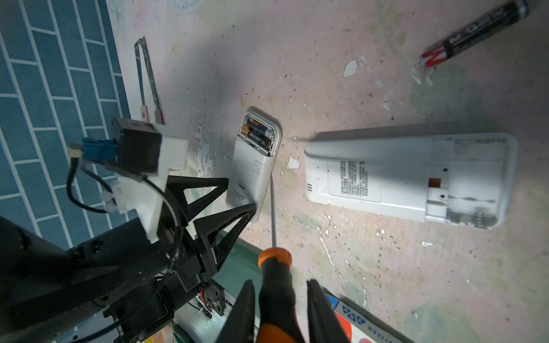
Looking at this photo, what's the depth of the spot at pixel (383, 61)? About 13.8 centimetres
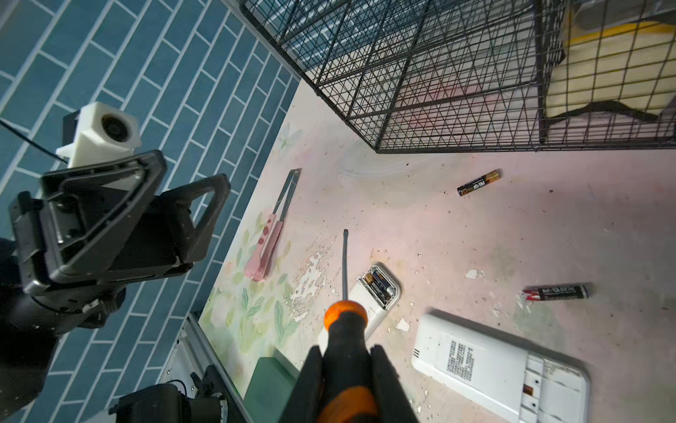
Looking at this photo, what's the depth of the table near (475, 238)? About 26.4 centimetres
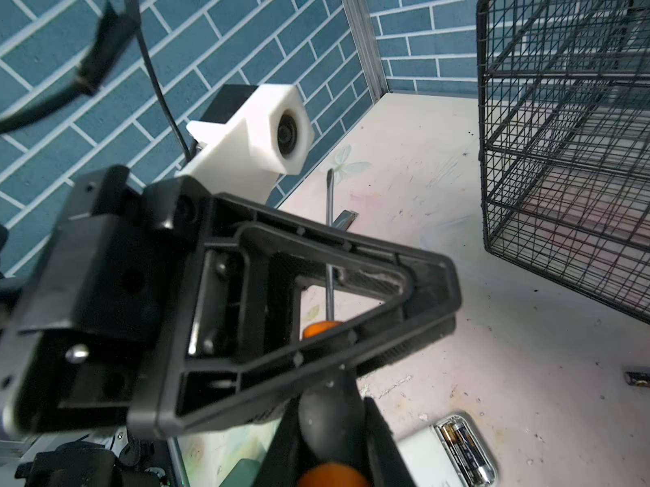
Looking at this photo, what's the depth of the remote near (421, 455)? About 24.3 centimetres
